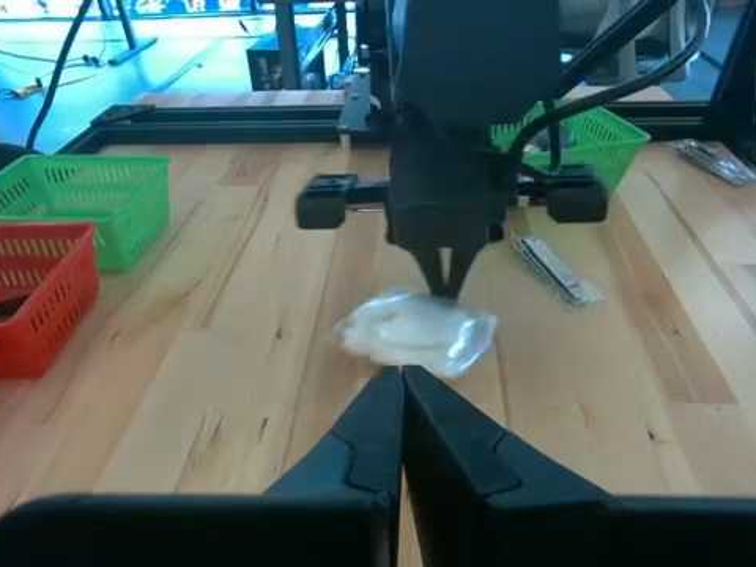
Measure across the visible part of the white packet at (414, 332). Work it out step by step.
Physical size: about 8.8 cm
Edges: (350, 315), (484, 351)
Apparent size = sqrt((484 - 350)^2 + (351 - 315)^2) = 139 px
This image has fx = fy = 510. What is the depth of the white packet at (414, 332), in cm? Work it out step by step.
Distance from the camera = focal length * physical size / apparent size = 510 * 8.8 / 139 = 32.3 cm
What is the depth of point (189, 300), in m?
0.389
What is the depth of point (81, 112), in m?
2.982
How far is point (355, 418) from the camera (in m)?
0.077
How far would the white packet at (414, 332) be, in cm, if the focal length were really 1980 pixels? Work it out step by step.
Distance from the camera = focal length * physical size / apparent size = 1980 * 8.8 / 139 = 125.4 cm
